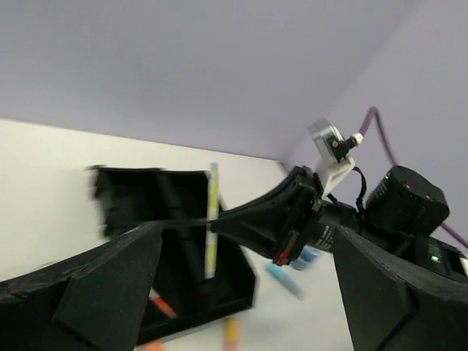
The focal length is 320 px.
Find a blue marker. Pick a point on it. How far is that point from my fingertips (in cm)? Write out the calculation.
Where the fingertips would meet: at (245, 232), depth ≈ 14.9 cm
Blue marker: at (291, 288), depth ≈ 74.8 cm
Ahead = object depth − fingertip depth = 74.8 − 14.9 = 59.9 cm
Right of the fingertips ≈ 8.5 cm
Down from the fingertips ≈ 20.0 cm
Total distance = √(ahead² + right² + down²) = √(59.9² + 8.5² + 20.0²) = 63.7 cm
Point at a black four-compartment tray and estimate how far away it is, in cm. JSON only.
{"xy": [135, 197], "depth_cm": 67.2}
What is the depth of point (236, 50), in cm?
71.0
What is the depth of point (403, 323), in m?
0.077
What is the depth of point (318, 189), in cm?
32.7
